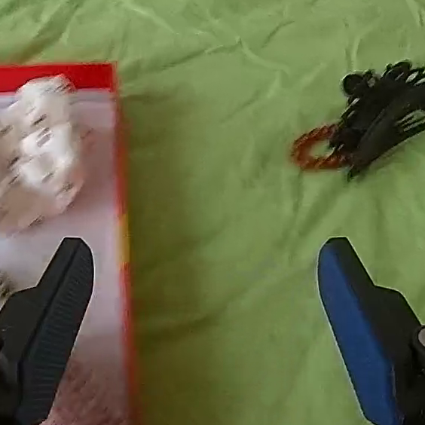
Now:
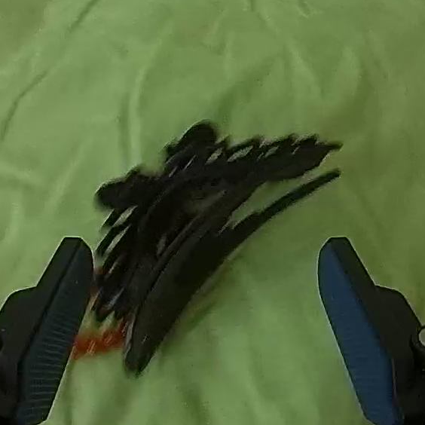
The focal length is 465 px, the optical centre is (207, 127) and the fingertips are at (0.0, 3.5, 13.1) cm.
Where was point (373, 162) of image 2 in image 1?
out of view
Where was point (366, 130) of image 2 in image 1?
out of view
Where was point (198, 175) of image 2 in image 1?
[400, 87]
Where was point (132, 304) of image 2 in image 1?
[355, 143]
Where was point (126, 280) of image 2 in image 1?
[356, 124]
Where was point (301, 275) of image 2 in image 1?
out of view
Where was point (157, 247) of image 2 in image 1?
[374, 117]
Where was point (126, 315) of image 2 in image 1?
[347, 150]
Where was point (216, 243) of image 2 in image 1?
[398, 132]
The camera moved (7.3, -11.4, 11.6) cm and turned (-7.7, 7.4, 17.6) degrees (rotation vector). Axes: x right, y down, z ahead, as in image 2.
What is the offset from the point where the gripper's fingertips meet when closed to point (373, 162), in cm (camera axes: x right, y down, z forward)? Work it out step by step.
Same point in image 1: out of view, so can't triangulate
Estimated depth ~ 19.1 cm
Right of the camera ~ 7.2 cm
Down from the camera ~ 1.5 cm
From the fingertips = (right, down, depth) - fingertips = (7.2, 1.5, 19.1) - (0.0, 3.5, 13.1) = (7.2, -2.0, 6.0) cm
Between the fingers? no
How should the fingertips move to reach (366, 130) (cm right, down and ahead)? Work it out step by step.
Same point in image 1: out of view, so can't triangulate
Estimated depth ~ 20.0 cm
Right of the camera ~ 7.1 cm
Down from the camera ~ 0.1 cm
From the fingertips = (right, down, depth) - fingertips = (7.1, 0.1, 20.0) - (0.0, 3.5, 13.1) = (7.1, -3.4, 6.9) cm
Between the fingers? no
